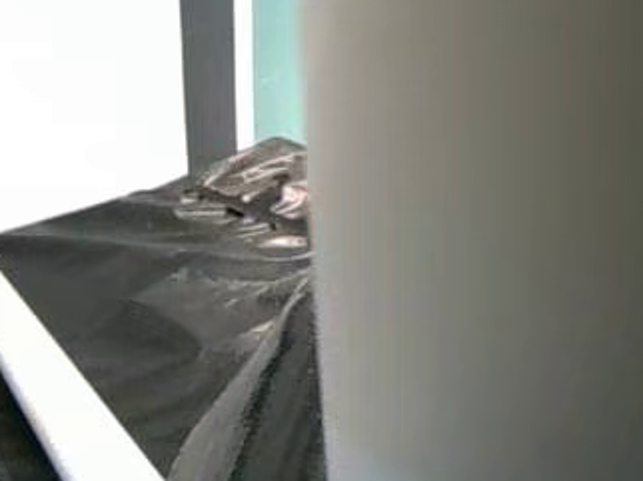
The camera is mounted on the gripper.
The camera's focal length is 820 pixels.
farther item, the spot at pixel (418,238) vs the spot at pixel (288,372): The spot at pixel (288,372).
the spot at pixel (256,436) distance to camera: 2.7 inches.
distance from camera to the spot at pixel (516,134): 1.5 inches.
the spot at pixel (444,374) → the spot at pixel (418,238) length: 0.4 inches.
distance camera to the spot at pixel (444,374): 2.0 inches.
